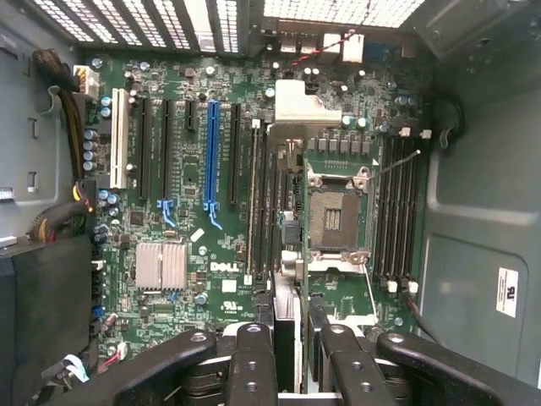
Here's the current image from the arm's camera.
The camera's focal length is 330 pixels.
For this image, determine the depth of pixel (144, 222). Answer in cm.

30.5 cm

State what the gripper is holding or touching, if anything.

Apparently a memory module

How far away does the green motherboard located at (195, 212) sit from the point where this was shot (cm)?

30.8 cm

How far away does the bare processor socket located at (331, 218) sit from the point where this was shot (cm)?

31.6 cm

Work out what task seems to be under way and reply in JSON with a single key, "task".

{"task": "assembling or servicing a desktop computer"}

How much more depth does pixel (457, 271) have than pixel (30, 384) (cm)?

6.6 cm

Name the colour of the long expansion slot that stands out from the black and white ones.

Blue

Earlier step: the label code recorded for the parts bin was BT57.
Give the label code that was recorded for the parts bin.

BT57

